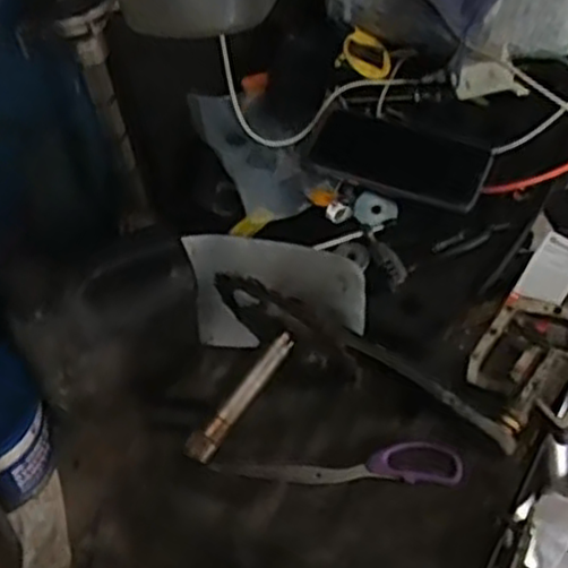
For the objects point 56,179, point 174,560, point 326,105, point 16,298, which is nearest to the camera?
point 16,298

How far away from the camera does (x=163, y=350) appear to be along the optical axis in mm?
609

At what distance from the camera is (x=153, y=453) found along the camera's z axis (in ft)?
2.055

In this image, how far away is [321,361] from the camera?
25.40 inches

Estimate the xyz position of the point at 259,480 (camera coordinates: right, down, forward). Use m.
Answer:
(-0.019, 0.154, 0.627)

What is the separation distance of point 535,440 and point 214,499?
249 millimetres

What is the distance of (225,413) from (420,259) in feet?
0.679

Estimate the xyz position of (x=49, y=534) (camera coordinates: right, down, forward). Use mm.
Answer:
(-180, 192, 600)

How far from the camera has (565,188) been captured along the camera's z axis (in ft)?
2.635

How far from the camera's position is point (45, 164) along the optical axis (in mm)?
653

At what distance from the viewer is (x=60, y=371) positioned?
0.563 m

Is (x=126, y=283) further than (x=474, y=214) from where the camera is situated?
No

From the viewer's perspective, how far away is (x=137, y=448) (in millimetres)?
632

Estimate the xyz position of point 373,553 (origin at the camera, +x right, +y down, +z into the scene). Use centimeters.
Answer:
(6.6, 19.7, 58.8)

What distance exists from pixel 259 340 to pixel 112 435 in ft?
0.492

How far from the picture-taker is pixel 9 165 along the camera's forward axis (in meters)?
0.603

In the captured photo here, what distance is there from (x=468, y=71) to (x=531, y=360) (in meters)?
0.289

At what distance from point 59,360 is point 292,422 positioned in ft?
0.688

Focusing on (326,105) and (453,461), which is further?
(326,105)

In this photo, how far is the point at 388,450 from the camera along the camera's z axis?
2.094 ft

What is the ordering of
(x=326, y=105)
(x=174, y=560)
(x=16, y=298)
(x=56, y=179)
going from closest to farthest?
1. (x=16, y=298)
2. (x=174, y=560)
3. (x=56, y=179)
4. (x=326, y=105)

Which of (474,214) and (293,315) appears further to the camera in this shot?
(474,214)

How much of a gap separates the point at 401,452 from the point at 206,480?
15.3cm
